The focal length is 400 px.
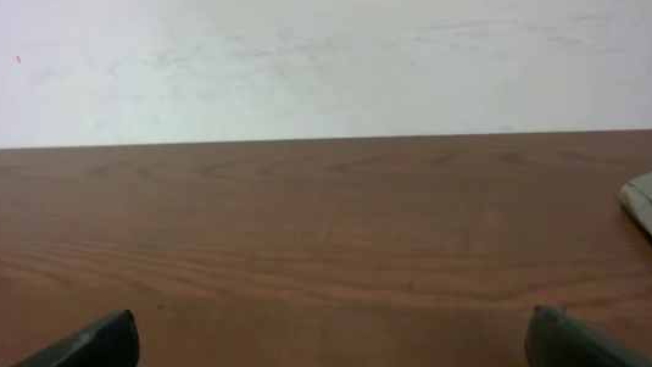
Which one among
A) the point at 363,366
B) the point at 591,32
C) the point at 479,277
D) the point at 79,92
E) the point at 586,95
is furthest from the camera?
the point at 79,92

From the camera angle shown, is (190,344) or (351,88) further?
(351,88)

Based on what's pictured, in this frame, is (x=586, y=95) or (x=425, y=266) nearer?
(x=425, y=266)

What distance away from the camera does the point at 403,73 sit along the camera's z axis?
21.99 inches

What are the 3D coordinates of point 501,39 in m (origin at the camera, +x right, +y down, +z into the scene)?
(0.228, -0.186, 0.514)

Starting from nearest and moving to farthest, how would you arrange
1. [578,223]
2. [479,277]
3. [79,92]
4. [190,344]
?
1. [190,344]
2. [479,277]
3. [578,223]
4. [79,92]

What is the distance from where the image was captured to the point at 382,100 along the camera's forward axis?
58.3 cm

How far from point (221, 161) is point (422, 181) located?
304 millimetres

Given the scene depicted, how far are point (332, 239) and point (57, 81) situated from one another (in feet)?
1.928

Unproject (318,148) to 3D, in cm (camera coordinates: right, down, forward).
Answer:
(-1.1, -5.3, 60.2)

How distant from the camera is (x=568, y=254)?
0.343m

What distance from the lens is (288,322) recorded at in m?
0.313

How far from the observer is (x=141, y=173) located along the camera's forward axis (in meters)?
0.599

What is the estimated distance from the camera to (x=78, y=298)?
1.213ft

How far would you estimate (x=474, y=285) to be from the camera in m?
0.324

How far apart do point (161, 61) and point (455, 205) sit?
0.491 meters

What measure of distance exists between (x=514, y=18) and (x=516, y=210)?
0.838 ft

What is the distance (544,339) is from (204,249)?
0.376 meters

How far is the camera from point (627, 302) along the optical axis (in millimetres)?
290

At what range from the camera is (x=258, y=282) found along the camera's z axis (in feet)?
1.176

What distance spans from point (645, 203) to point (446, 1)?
321mm

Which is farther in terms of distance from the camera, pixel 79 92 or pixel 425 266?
pixel 79 92

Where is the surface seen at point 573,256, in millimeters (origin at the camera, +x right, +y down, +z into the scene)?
(216, 64, 339)
